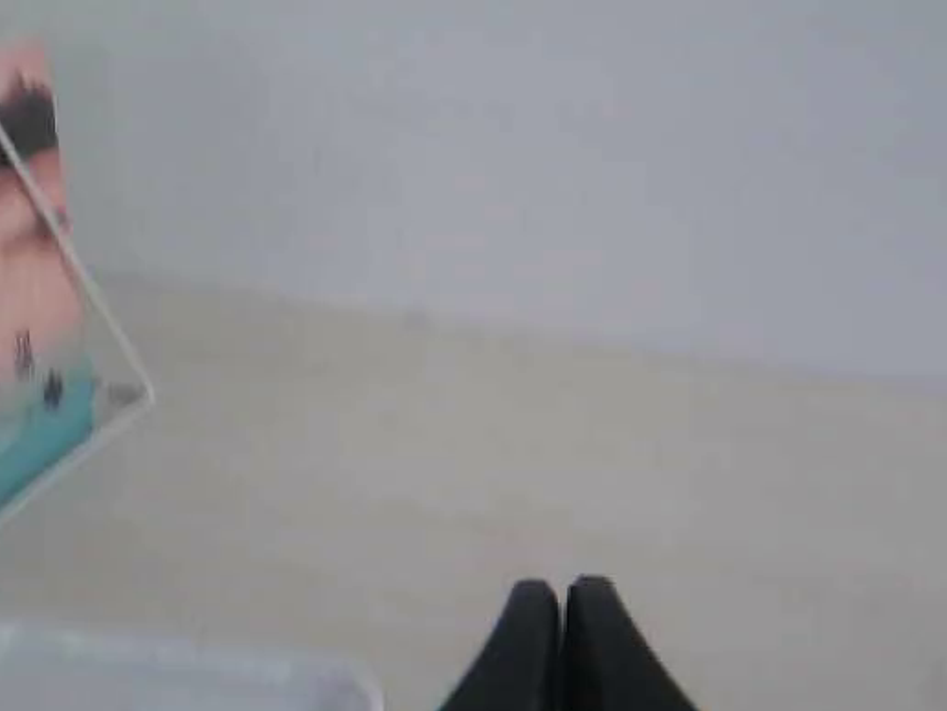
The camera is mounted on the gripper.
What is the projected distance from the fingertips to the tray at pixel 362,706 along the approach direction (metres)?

0.202

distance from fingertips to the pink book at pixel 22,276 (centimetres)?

44.4

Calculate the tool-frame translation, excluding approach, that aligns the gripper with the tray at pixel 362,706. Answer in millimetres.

left 81; down 171

